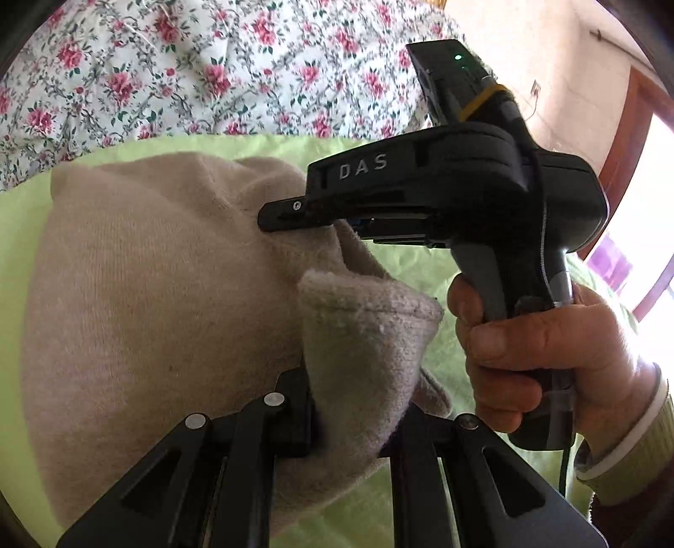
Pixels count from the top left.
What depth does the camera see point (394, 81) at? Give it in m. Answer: 0.376 metres
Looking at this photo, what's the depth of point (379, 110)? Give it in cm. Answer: 40.4 centimetres
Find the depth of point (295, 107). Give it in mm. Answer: 334 millimetres
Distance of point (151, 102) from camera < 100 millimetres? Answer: no
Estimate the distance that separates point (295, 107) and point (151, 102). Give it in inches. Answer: 8.6 inches
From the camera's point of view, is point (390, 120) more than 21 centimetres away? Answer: yes
